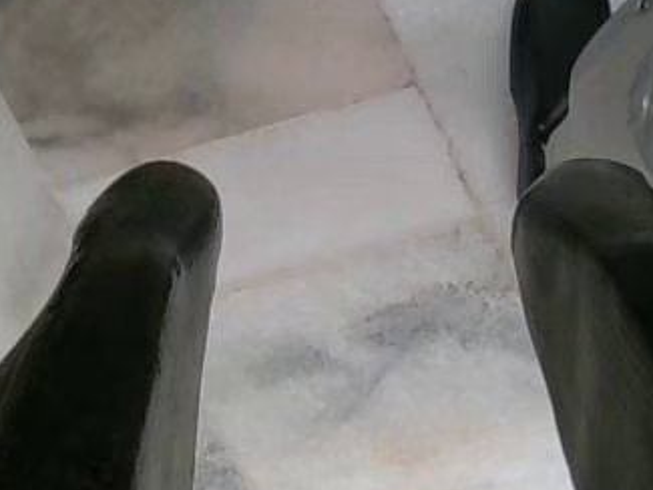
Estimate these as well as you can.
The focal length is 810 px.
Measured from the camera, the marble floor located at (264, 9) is 56.3 centimeters away.
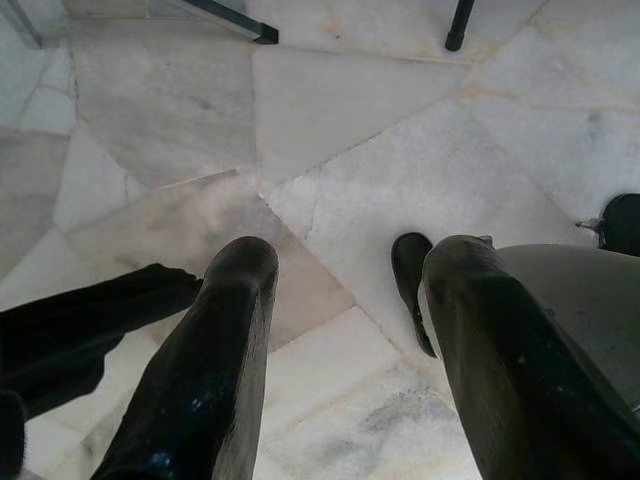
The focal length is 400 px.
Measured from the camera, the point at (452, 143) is 57.2 centimeters away.
